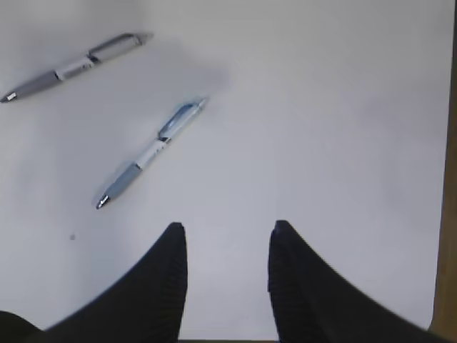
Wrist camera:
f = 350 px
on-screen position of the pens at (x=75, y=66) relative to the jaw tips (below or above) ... above
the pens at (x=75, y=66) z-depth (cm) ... 32.8
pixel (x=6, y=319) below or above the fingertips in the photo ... below
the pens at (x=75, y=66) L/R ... left
